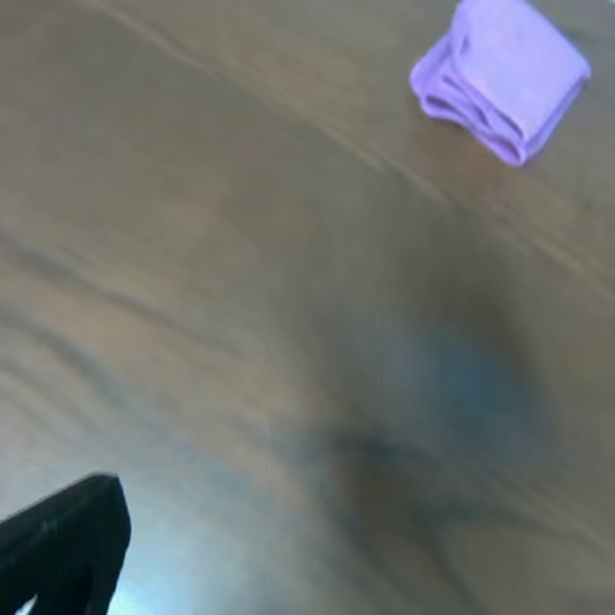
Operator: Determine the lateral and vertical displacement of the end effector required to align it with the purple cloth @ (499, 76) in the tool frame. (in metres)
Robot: 0.097 metres right, 0.045 metres up
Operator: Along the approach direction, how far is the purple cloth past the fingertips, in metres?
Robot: 0.402 metres
